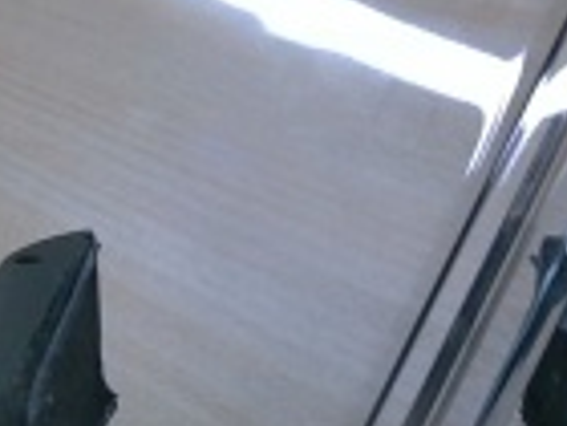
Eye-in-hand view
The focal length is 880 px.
What depth would a depth sensor at the camera report for the spot at pixel [305, 156]?
Depth: 0.137m.
Is the spot at pixel [269, 168] farther from the camera than the spot at pixel [500, 367], or is it the other way around?
Farther: the spot at pixel [269, 168]
does the camera sit more than 0.3m from the spot at pixel [301, 229]
no
How far is the spot at pixel [402, 411] from where the picture was taken?
Roughly 0.115m from the viewpoint.
How far does the camera sit from the spot at pixel [500, 208]?
Around 0.124m.
What depth does the camera see the spot at pixel [520, 184] at?
I'd estimate 0.125m.
Measure the straight-line distance from the spot at pixel [402, 411] to the spot at pixel [520, 184].
Best guess: 0.036m.
